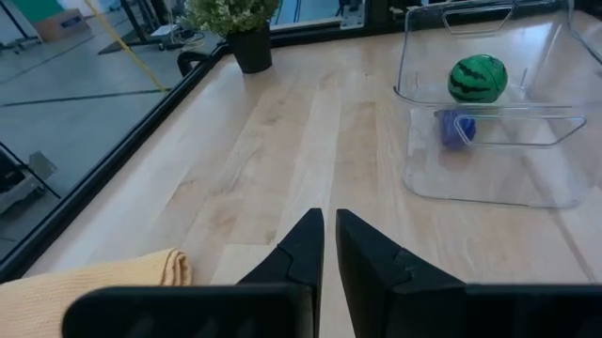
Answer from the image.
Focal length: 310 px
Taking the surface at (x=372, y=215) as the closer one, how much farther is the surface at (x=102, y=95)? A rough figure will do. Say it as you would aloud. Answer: two hundred ninety-two centimetres
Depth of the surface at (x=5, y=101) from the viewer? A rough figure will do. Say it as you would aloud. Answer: three hundred fifty-seven centimetres
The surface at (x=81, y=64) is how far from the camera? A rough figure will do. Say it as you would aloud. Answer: four hundred twenty-five centimetres
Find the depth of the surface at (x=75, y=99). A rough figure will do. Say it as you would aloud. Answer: three hundred twenty-four centimetres
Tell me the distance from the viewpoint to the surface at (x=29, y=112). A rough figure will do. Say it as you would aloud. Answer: three hundred twenty centimetres
